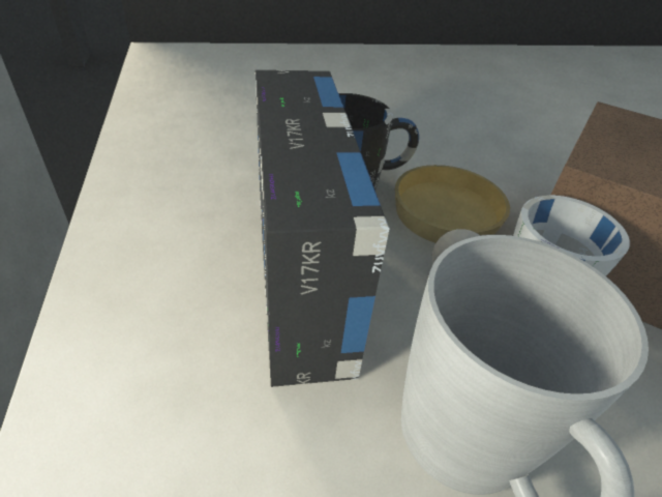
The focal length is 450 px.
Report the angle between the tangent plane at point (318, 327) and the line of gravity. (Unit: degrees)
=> ~0 deg
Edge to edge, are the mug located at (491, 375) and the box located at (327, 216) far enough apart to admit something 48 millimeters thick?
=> no
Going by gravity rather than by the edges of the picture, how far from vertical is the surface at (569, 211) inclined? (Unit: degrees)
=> ~4 deg
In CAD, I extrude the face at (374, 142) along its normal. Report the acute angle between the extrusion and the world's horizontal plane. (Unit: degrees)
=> ~1 deg
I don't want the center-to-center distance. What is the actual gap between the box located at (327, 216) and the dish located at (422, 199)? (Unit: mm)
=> ~64 millimeters
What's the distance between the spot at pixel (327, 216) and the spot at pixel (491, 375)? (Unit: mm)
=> ~93 millimeters
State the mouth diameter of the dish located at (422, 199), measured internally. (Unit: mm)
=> ~96 millimeters
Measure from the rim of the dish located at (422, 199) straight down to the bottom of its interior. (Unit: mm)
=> ~15 millimeters
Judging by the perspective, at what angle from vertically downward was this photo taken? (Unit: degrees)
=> ~48 deg
